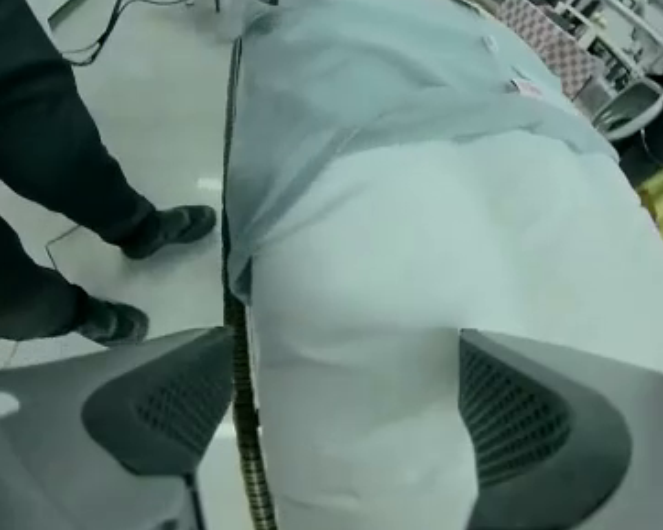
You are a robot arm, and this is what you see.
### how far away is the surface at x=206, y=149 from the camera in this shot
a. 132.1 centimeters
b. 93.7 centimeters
b

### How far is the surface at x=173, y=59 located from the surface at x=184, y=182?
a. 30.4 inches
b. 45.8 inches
a

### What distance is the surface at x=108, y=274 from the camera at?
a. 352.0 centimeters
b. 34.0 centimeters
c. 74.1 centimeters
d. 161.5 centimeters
c

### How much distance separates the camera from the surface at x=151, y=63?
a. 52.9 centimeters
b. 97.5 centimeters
b

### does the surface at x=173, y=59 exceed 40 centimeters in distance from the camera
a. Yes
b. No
a

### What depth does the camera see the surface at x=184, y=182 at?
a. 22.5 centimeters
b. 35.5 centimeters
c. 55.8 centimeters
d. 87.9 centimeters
d

